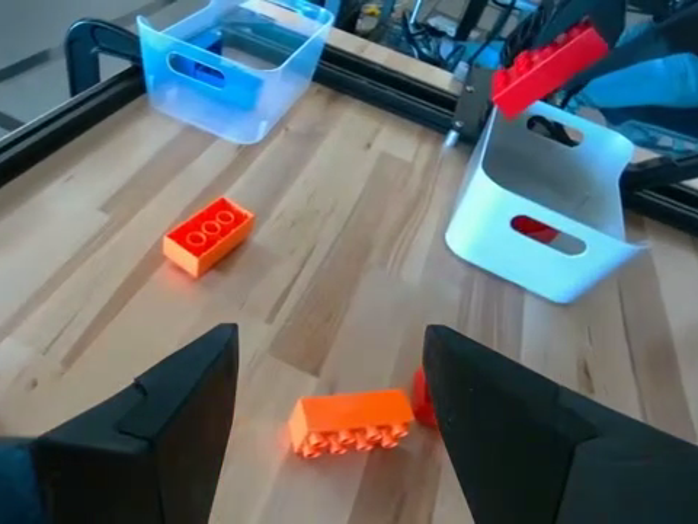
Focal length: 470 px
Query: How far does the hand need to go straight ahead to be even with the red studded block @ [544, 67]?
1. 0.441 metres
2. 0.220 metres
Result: 2. 0.220 metres
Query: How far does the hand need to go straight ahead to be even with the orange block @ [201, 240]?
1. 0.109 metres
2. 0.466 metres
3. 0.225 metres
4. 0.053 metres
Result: 3. 0.225 metres
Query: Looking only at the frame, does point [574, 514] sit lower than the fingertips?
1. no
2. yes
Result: 2. yes
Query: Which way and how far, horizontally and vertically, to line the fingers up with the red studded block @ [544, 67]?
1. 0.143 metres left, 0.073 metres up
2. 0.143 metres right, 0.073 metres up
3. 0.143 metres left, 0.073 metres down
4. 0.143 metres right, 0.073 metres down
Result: 2. 0.143 metres right, 0.073 metres up
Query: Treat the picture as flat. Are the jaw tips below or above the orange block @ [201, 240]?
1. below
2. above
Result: 1. below
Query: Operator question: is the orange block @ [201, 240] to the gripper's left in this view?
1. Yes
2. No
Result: 1. Yes
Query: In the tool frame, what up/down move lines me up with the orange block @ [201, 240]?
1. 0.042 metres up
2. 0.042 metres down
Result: 2. 0.042 metres down
